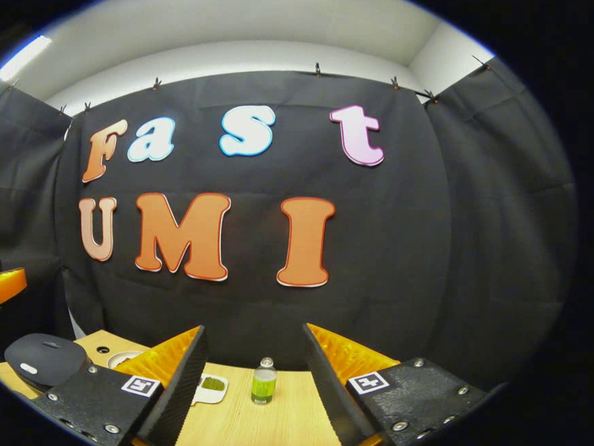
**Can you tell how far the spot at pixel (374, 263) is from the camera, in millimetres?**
660

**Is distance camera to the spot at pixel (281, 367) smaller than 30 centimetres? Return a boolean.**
False

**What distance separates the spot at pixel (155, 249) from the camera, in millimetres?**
611

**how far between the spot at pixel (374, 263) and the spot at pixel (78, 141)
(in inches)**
55.9

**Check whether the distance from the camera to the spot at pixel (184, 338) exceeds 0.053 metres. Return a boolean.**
True

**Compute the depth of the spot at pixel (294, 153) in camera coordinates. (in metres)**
0.680

